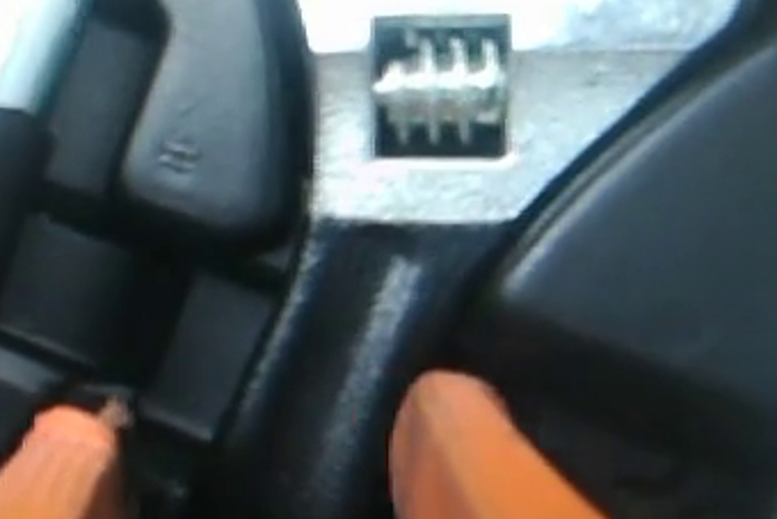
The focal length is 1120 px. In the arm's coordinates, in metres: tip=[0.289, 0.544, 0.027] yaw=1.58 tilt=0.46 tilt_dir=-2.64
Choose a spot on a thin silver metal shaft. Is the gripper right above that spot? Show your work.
Thin silver metal shaft: pixel (17, 40)
Spot straight below the gripper: (282, 456)
Gap right in the picture: about -0.028 m
Gap up in the picture: about 0.044 m
Picture right, in the arm's axes = (cos(yaw), sin(yaw)) = (cos(1.58), sin(1.58)) = (-0.009, 1.000)
Picture up, in the arm's axes = (-sin(yaw), cos(yaw)) = (-1.000, -0.009)
Move = gap right * picture right + gap up * picture up = -0.028 * (-0.009, 1.000) + 0.044 * (-1.000, -0.009) = (-0.044, -0.028) m
Target = tip + move = (0.289, 0.544) + (-0.044, -0.028) = (0.245, 0.516) m
Length of the move = sqrt((-0.044)^2 + (-0.028)^2) = 0.052 m
Lined up (within 0.02 m)? 0.052 >= 0.02, so no
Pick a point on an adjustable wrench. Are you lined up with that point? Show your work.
Adjustable wrench: pixel (483, 44)
Spot straight below the gripper: (282, 456)
Gap right in the picture: about 0.021 m
Gap up in the picture: about 0.046 m
Picture right, in the arm's axes = (cos(yaw), sin(yaw)) = (cos(1.58), sin(1.58)) = (-0.009, 1.000)
Picture up, in the arm's axes = (-sin(yaw), cos(yaw)) = (-1.000, -0.009)
Move = gap right * picture right + gap up * picture up = 0.021 * (-0.009, 1.000) + 0.046 * (-1.000, -0.009) = (-0.046, 0.021) m
Target = tip + move = (0.289, 0.544) + (-0.046, 0.021) = (0.243, 0.565) m
Length of the move = sqrt((-0.046)^2 + 0.021^2) = 0.051 m
Lined up (within 0.02 m)? 0.051 >= 0.02, so no
